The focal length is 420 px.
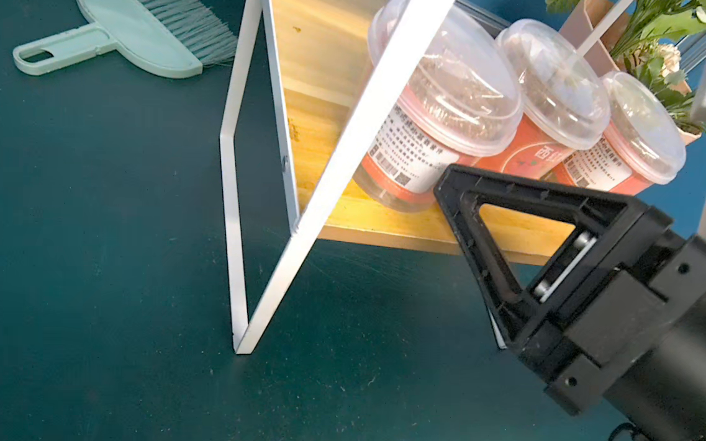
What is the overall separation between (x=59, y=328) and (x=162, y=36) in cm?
27.2

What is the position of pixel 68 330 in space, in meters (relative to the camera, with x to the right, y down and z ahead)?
(-0.181, 0.067, 0.267)

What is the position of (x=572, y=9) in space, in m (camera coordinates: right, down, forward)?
(0.261, -0.226, 0.538)

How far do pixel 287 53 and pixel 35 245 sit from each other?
0.671ft

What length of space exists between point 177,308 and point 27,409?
10.1cm

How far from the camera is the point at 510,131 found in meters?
0.205

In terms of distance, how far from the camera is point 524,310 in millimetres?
158

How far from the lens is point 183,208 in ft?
1.146

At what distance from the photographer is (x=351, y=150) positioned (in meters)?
0.164

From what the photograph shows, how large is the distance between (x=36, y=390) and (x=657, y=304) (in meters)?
0.314

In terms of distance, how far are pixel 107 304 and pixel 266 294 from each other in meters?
0.125

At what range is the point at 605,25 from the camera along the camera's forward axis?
376 millimetres

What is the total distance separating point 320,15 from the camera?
28.4 centimetres

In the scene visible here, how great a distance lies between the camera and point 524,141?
234 millimetres

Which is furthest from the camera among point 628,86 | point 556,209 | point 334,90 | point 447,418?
point 447,418

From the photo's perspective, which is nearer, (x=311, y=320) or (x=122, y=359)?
(x=122, y=359)

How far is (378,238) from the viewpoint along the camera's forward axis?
0.215 meters

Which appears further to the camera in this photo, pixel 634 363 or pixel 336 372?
pixel 336 372

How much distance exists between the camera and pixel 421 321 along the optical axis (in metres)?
0.390

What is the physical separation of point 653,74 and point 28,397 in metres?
0.629

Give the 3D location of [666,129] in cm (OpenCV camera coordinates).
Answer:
(20.5, -5.3, 27.8)

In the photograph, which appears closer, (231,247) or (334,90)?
(334,90)

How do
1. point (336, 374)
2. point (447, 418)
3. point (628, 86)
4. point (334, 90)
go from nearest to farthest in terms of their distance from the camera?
point (334, 90)
point (628, 86)
point (336, 374)
point (447, 418)
